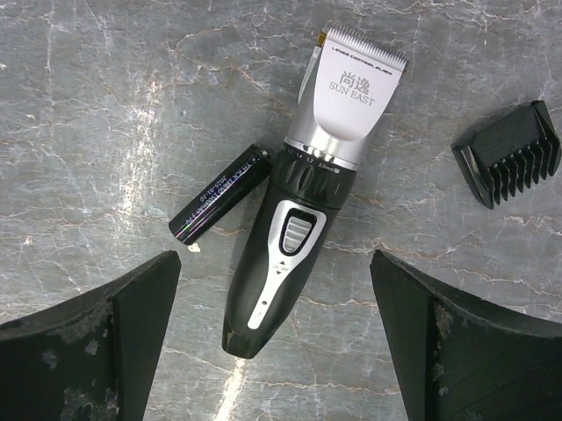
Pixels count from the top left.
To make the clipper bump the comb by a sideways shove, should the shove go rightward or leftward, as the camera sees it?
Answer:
rightward
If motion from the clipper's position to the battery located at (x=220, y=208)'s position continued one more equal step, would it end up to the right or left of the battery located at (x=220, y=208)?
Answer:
left
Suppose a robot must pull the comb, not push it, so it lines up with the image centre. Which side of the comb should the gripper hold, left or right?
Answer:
left
